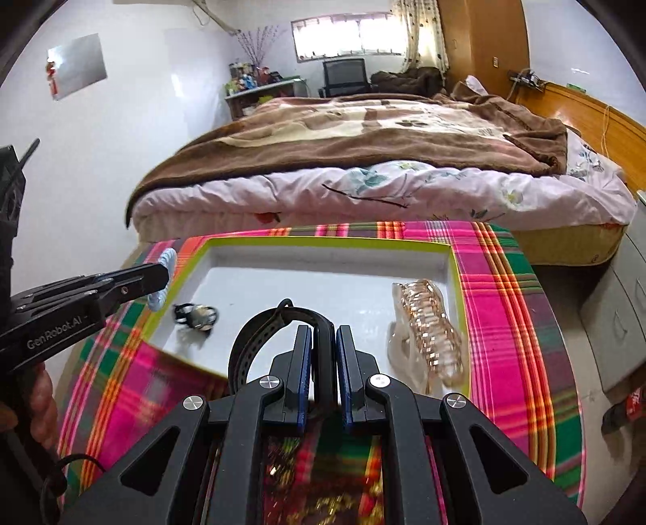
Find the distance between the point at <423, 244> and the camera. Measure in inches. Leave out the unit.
8.7

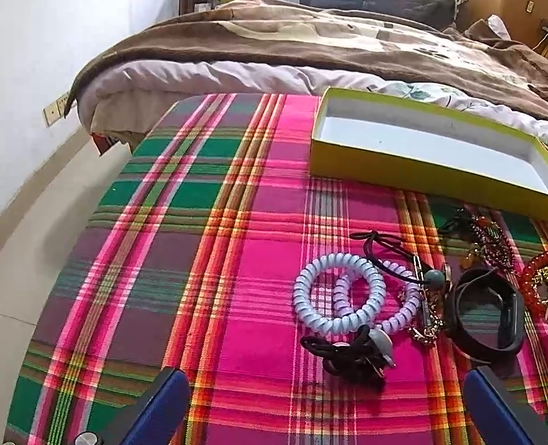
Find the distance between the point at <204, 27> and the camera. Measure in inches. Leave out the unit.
31.4

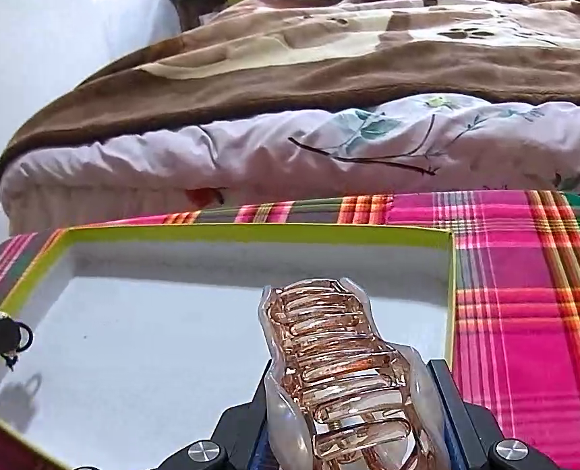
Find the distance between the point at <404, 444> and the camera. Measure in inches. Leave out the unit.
3.1

